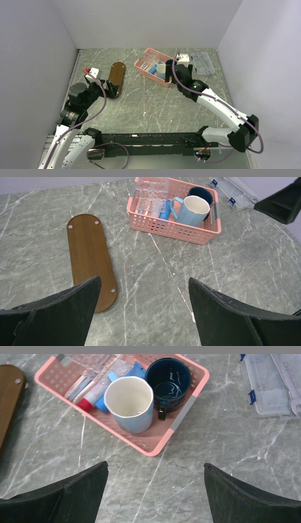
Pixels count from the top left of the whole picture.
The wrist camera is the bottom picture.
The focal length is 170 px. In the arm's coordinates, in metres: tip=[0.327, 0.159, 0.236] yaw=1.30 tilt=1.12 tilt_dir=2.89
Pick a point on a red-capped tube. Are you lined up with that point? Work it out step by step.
Red-capped tube: pixel (87, 401)
Where the gripper would land if lowered straight down: (163, 479)
Gap right in the picture ≈ -0.167 m
Gap up in the picture ≈ 0.167 m
Picture right, in the arm's axes = (cos(yaw), sin(yaw)) = (cos(1.30), sin(1.30)) = (0.267, 0.964)
Picture up, in the arm's axes = (-sin(yaw), cos(yaw)) = (-0.964, 0.267)
Move = gap right × picture right + gap up × picture up = -0.167 × (0.267, 0.964) + 0.167 × (-0.964, 0.267) = (-0.206, -0.116) m
Goal = tip + move = (0.327, 0.159) + (-0.206, -0.116) = (0.121, 0.043) m
Distance to move = √((-0.206)² + (-0.116)²) = 0.236 m
Lined up (within 0.02 m)? 0.236 ≥ 0.02, so no
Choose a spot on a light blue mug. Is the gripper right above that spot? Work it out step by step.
Light blue mug: pixel (129, 402)
Where the gripper would land if lowered straight down: (163, 479)
Gap right in the picture ≈ -0.063 m
Gap up in the picture ≈ 0.139 m
Picture right, in the arm's axes = (cos(yaw), sin(yaw)) = (cos(1.30), sin(1.30)) = (0.267, 0.964)
Picture up, in the arm's axes = (-sin(yaw), cos(yaw)) = (-0.964, 0.267)
Move = gap right × picture right + gap up × picture up = -0.063 × (0.267, 0.964) + 0.139 × (-0.964, 0.267) = (-0.151, -0.024) m
Goal = tip + move = (0.327, 0.159) + (-0.151, -0.024) = (0.176, 0.135) m
Distance to move = √((-0.151)² + (-0.024)²) = 0.153 m
Lined up (within 0.02 m)? 0.153 ≥ 0.02, so no
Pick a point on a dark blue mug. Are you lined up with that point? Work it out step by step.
Dark blue mug: pixel (168, 381)
Where the gripper would land if lowered straight down: (163, 479)
Gap right in the picture ≈ 0.012 m
Gap up in the picture ≈ 0.221 m
Picture right, in the arm's axes = (cos(yaw), sin(yaw)) = (cos(1.30), sin(1.30)) = (0.267, 0.964)
Picture up, in the arm's axes = (-sin(yaw), cos(yaw)) = (-0.964, 0.267)
Move = gap right × picture right + gap up × picture up = 0.012 × (0.267, 0.964) + 0.221 × (-0.964, 0.267) = (-0.210, 0.071) m
Goal = tip + move = (0.327, 0.159) + (-0.210, 0.071) = (0.117, 0.230) m
Distance to move = √((-0.210)² + 0.071²) = 0.222 m
Lined up (within 0.02 m)? 0.222 ≥ 0.02, so no
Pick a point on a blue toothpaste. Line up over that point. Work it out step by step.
Blue toothpaste: pixel (137, 370)
Where the gripper would land if lowered straight down: (163, 479)
Gap right in the picture ≈ -0.062 m
Gap up in the picture ≈ 0.262 m
Picture right, in the arm's axes = (cos(yaw), sin(yaw)) = (cos(1.30), sin(1.30)) = (0.267, 0.964)
Picture up, in the arm's axes = (-sin(yaw), cos(yaw)) = (-0.964, 0.267)
Move = gap right × picture right + gap up × picture up = -0.062 × (0.267, 0.964) + 0.262 × (-0.964, 0.267) = (-0.269, 0.010) m
Goal = tip + move = (0.327, 0.159) + (-0.269, 0.010) = (0.058, 0.169) m
Distance to move = √((-0.269)² + 0.010²) = 0.269 m
Lined up to begin with (within 0.02 m)? 0.269 ≥ 0.02, so no
